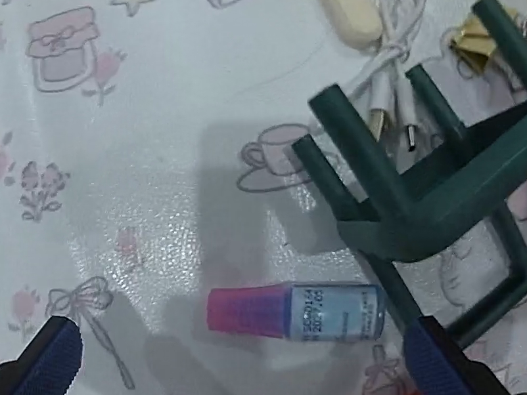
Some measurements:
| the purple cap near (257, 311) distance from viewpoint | 12.4 cm |
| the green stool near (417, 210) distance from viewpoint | 7.5 cm |
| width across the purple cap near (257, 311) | 1.5 cm |
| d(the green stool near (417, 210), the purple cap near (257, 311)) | 6.6 cm |
